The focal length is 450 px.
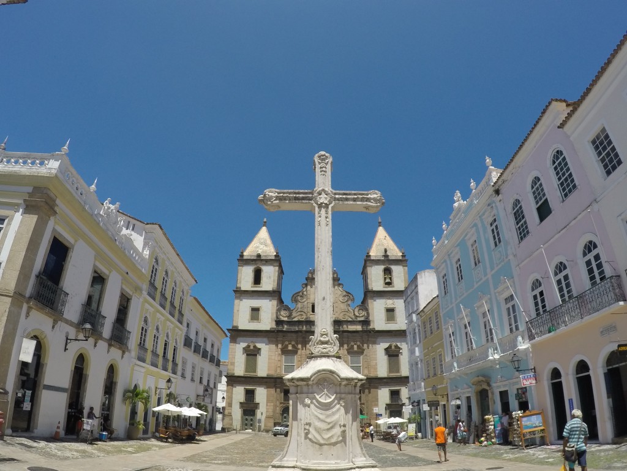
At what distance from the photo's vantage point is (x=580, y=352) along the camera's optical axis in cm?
1327

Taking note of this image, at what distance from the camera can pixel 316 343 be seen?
8406mm

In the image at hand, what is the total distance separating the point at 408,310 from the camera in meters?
37.6

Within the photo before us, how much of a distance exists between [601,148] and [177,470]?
548 inches

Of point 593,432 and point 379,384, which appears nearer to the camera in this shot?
point 593,432

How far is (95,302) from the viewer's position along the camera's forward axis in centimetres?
1781

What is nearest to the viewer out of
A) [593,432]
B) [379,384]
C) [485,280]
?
[593,432]

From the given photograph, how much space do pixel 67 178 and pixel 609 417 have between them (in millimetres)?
17752

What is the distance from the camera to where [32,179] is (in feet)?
44.9

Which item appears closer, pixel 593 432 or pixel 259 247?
pixel 593 432

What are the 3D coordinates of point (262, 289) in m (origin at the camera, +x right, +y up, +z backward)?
(-5.40, -5.66, -47.12)

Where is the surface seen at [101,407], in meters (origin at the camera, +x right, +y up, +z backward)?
(-8.69, -7.06, -18.33)

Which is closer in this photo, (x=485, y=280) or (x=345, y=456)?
(x=345, y=456)

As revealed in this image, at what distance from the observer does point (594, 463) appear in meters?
10.0

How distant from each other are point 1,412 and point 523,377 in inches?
615

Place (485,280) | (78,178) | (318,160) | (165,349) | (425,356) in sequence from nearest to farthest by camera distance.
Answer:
(318,160), (78,178), (485,280), (165,349), (425,356)

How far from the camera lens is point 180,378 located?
28.9 metres

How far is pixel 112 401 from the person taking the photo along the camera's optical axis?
19.1 m

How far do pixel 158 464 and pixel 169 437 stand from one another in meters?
11.7

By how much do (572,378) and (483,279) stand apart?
704 centimetres

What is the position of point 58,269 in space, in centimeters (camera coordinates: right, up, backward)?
(-853, -114, -1491)

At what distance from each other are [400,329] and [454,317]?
21540mm

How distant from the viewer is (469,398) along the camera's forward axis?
21.8 metres
